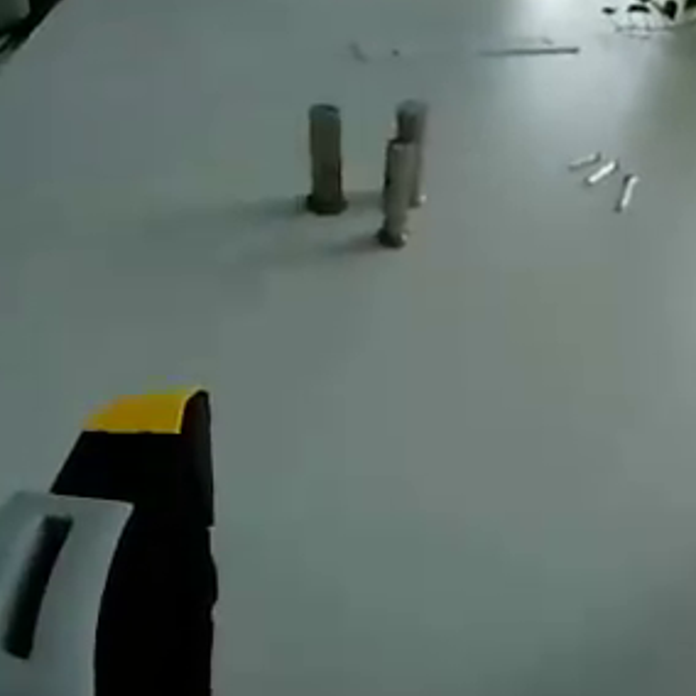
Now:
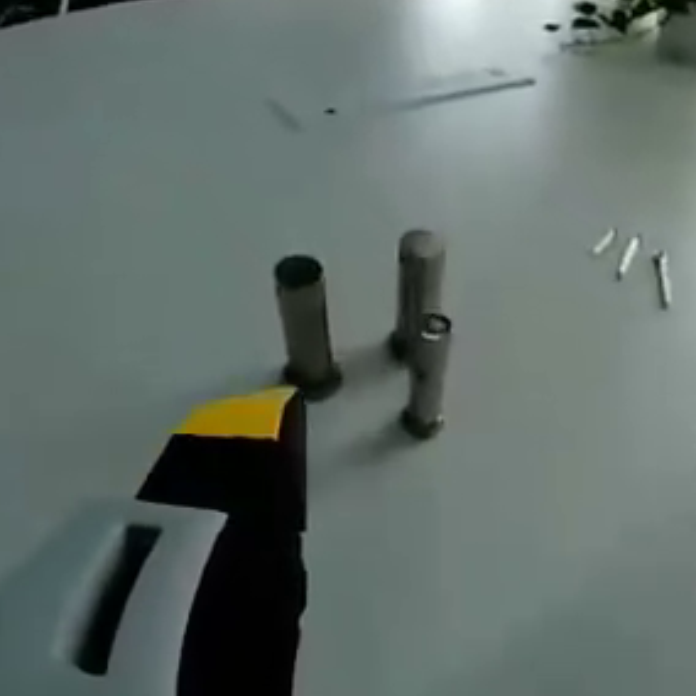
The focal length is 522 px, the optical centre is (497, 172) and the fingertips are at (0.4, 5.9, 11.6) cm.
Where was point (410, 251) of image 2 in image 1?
[402, 112]
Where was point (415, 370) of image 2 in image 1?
[388, 185]
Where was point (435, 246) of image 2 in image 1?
[423, 114]
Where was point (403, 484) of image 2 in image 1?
[364, 278]
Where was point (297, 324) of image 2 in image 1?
[320, 166]
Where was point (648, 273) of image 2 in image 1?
[615, 186]
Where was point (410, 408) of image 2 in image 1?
[384, 226]
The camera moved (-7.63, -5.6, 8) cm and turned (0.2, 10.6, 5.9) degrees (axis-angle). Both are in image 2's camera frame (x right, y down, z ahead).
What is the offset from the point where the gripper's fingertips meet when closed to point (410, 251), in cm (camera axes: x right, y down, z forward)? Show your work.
Match in image 1: (402, 112)
Lens distortion: small
With the camera's turn undone = (402, 112) rotated by (-0.2, -10.6, -5.9) degrees = (292, 126)
Parallax in y = 126 − 251 = -125 px
Pixels from centre = 126 − 172 = -46 px
Depth = (focal length × move down − pixels from centre × move ahead) ÷ parallax = (522 × (-5.6) − (-46) × 8) ÷ (-125) = (-2923.2 − (-368)) ÷ (-125) = -2555.2 ÷ (-125) = 20.4 cm
Right of the camera = (x − centre x) × depth ÷ focal length = (410 − 497) × 20.4 ÷ 522 = -3.4 cm
Down from the camera = (y − centre y) × depth ÷ focal length = (251 − 172) × 20.4 ÷ 522 = 3.1 cm
From the fingertips = (right, down, depth) − fingertips = (-3.4, 3.1, 20.4) − (0.4, 5.9, 11.6) = (-3.8, -2.8, 8.8) cm
Between the fingers? no
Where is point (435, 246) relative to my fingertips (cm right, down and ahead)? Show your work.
Match in image 1: (423, 114)
Lens distortion: small
With the camera's turn undone = (423, 114) rotated by (-0.2, -10.6, -5.9) degrees = (315, 127)
Parallax in x = 315 − 435 = -120 px
Pixels from centre = 315 − 497 = -182 px
Depth = (focal length × move right − pixels from centre × move ahead) ÷ parallax = (522 × (-7.63) − (-182) × 8) ÷ (-120) = (-3982.86 − (-1456)) ÷ (-120) = -2526.86 ÷ (-120) = 21.1 cm
Right of the camera = (x − centre x) × depth ÷ focal length = (435 − 497) × 21.1 ÷ 522 = -2.5 cm
Down from the camera = (y − centre y) × depth ÷ focal length = (246 − 172) × 21.1 ÷ 522 = 3.0 cm
From the fingertips = (right, down, depth) − fingertips = (-2.5, 3.0, 21.1) − (0.4, 5.9, 11.6) = (-2.9, -2.9, 9.5) cm
Between the fingers? no
